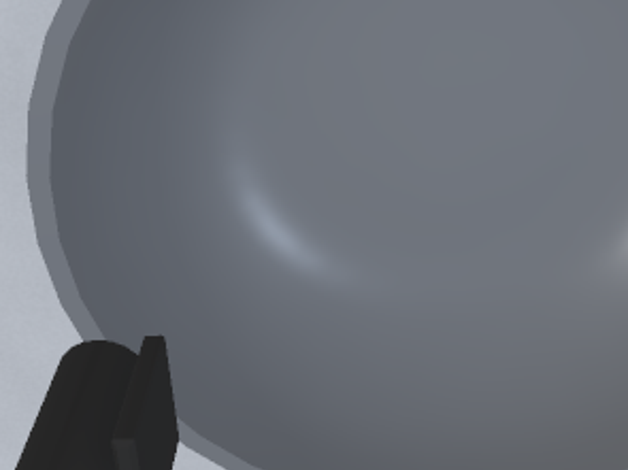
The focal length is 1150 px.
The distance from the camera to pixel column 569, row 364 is nineteen centimetres.
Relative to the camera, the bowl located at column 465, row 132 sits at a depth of eighteen centimetres.
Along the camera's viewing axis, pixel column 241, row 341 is nineteen centimetres out.
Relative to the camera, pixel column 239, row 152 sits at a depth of eighteen centimetres.
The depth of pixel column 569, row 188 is nineteen centimetres.
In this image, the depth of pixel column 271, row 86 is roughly eighteen centimetres.
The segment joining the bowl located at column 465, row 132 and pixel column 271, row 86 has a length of three centimetres.
